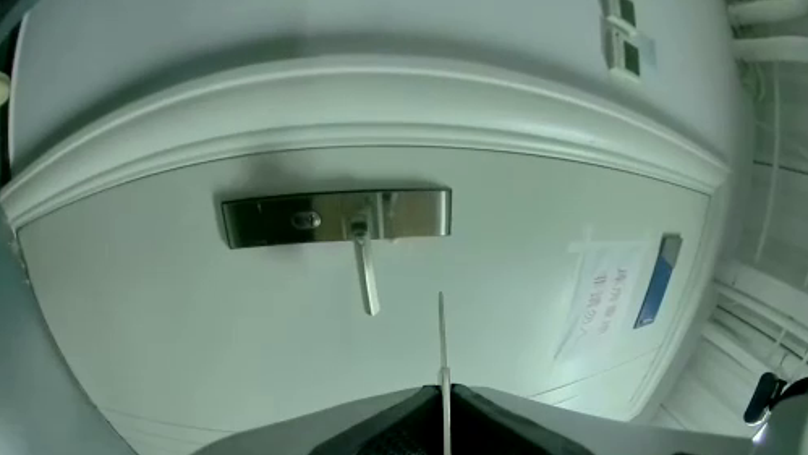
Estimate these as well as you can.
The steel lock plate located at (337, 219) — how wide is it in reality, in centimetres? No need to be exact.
7 centimetres
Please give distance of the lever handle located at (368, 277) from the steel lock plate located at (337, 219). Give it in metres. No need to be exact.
0.09 metres
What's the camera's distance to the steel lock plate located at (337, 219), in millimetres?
313 millimetres
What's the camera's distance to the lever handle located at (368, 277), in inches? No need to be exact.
12 inches
